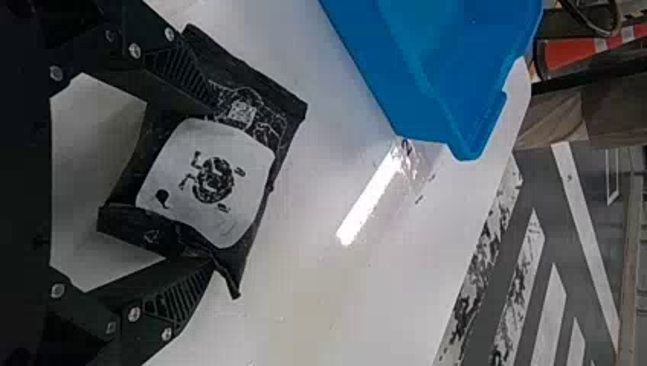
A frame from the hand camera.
Quick check: width of the white label seen at (203, 188), in centimetres? A rough figure will do.
=> ~6cm
Which is nearer to the camera, would you say: the white label seen at (203, 188) or the blue bin?
=> the white label
